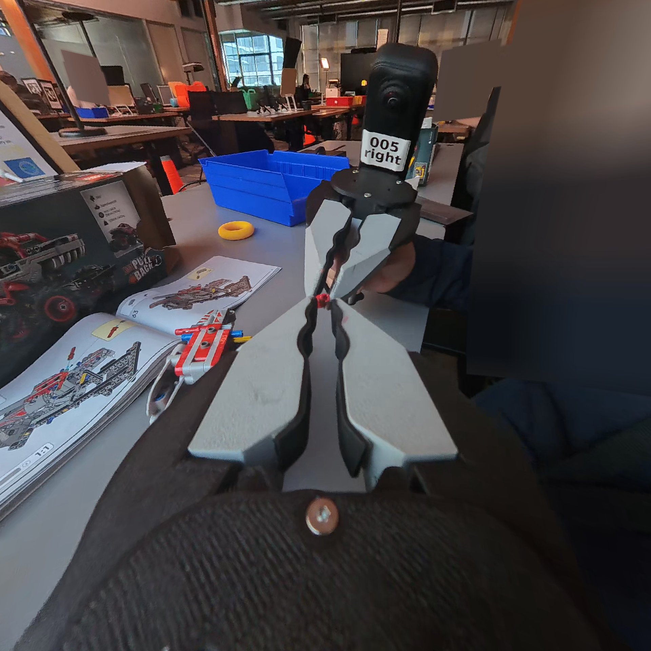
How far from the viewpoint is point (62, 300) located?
295 mm

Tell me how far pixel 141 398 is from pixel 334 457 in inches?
7.29

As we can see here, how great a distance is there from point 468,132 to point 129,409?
266.9cm

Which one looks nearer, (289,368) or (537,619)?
(537,619)

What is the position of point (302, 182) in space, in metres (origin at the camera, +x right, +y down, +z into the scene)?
(-0.060, -0.378, 0.723)

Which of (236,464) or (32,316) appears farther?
(32,316)

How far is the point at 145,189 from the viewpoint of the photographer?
412mm

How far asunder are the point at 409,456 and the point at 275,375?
0.144 feet

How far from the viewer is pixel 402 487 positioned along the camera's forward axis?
5.8cm

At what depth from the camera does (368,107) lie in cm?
20.3

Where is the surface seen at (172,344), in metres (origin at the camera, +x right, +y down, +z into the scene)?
(-0.155, 0.020, 0.277)

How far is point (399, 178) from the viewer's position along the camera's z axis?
24.8 centimetres

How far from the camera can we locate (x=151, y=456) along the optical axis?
0.063 m

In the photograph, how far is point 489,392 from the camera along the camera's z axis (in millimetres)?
283

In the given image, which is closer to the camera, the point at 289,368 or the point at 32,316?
the point at 289,368

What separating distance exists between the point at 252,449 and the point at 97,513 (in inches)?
1.21

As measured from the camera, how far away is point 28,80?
3.898m

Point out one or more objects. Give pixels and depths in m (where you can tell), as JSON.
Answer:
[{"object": "ring", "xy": [236, 231]}, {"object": "model", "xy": [202, 347], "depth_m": 0.170}]
